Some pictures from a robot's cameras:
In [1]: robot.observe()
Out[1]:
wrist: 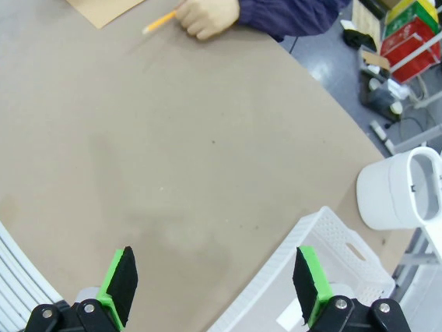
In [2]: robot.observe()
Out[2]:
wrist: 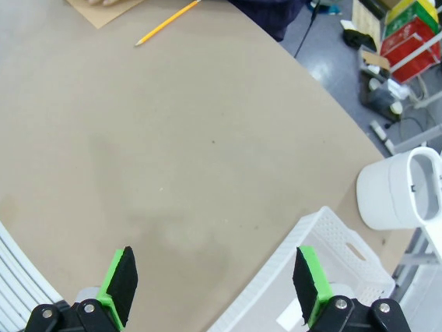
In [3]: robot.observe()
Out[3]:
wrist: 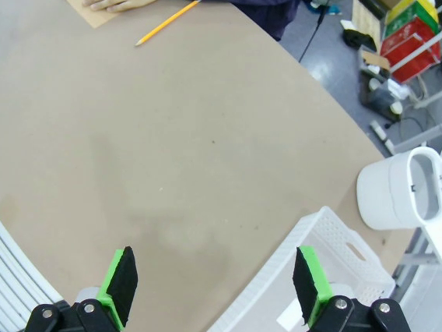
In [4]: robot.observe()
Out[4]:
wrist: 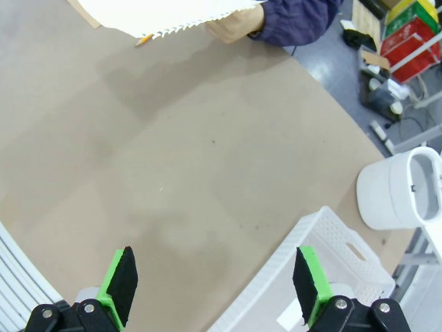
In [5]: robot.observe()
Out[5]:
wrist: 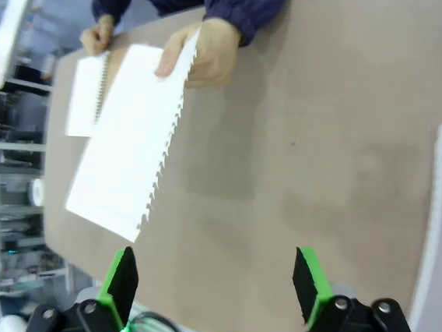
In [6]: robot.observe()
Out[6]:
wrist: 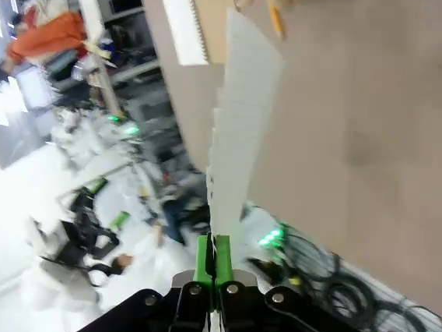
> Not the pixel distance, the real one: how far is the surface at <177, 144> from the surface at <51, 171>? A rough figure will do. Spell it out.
Two hundred thirty-two centimetres.
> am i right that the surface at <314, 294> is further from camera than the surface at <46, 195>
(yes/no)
No.
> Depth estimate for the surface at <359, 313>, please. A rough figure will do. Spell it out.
Sixty-seven centimetres.
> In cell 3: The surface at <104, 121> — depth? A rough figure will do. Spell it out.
Forty-two centimetres.
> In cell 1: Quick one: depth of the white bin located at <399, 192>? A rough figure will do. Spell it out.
Thirty-eight centimetres.
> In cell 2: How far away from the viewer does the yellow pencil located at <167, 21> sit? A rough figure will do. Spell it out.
Forty-eight centimetres.
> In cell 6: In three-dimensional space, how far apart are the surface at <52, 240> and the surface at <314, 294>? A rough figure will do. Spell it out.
Eighty centimetres.
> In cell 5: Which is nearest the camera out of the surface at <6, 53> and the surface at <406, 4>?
The surface at <406, 4>.
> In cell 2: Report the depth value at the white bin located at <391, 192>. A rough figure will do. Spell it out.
Forty centimetres.
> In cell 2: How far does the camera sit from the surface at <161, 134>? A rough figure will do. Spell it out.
Forty-four centimetres.
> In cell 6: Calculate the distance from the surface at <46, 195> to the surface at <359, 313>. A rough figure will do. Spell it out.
Four hundred eleven centimetres.
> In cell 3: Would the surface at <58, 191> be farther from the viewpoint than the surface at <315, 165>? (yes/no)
No.
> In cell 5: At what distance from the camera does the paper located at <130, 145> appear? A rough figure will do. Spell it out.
Twenty-seven centimetres.
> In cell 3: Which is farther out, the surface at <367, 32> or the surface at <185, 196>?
The surface at <367, 32>.
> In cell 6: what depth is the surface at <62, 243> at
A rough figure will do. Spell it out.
Forty-three centimetres.
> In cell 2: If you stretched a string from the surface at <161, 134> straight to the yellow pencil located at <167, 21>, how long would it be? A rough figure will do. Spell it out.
Twenty-two centimetres.
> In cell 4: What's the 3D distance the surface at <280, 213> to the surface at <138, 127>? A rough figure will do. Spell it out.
Twenty-seven centimetres.
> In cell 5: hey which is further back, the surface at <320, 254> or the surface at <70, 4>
The surface at <70, 4>.
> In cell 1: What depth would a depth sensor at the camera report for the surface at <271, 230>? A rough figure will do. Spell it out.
Forty-four centimetres.
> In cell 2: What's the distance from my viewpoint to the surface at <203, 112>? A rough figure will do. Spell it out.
Forty-six centimetres.
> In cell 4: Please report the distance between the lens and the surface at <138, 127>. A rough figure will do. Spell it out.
Forty-three centimetres.
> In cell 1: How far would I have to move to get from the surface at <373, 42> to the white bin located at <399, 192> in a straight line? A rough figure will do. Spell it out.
One hundred eighty-seven centimetres.
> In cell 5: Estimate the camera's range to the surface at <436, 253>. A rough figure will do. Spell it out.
Twenty-seven centimetres.
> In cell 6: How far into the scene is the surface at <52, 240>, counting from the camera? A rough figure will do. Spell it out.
Forty-three centimetres.
